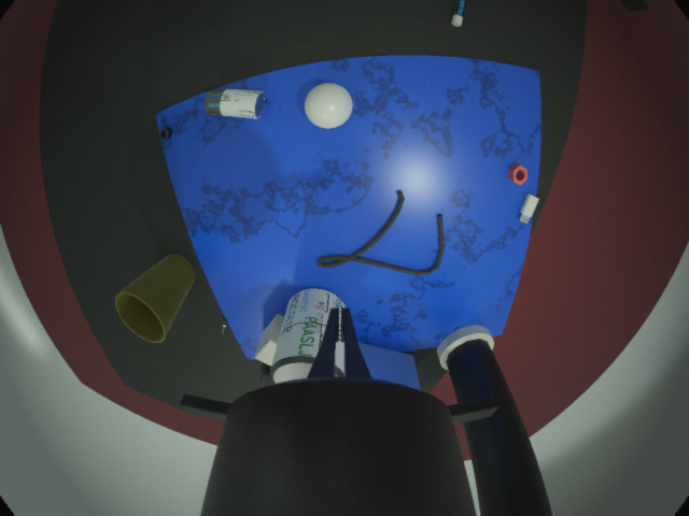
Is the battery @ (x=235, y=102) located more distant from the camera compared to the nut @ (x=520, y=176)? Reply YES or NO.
NO
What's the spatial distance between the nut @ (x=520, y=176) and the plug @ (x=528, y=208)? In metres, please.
0.038 m
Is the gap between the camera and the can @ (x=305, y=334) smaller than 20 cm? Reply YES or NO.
NO
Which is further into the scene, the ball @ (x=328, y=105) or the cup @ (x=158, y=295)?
the cup
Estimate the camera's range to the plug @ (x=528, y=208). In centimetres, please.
24.1 cm
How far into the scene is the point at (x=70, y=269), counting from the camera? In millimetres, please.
309 mm
